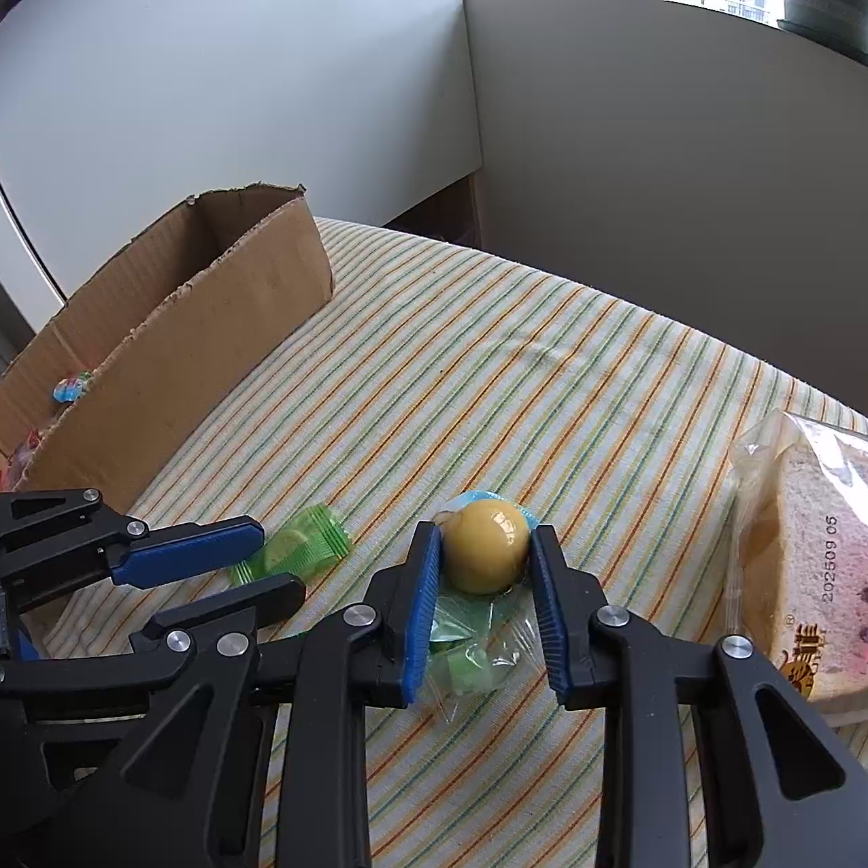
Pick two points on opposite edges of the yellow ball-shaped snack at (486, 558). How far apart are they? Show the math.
Physical size ≈ 2.8 cm
Edges: (482, 499), (489, 593)
Apparent size = √((489 − 482)² + (593 − 499)²) = 94 px
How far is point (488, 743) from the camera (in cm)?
9.6
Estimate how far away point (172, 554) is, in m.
0.105
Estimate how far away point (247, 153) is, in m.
0.310
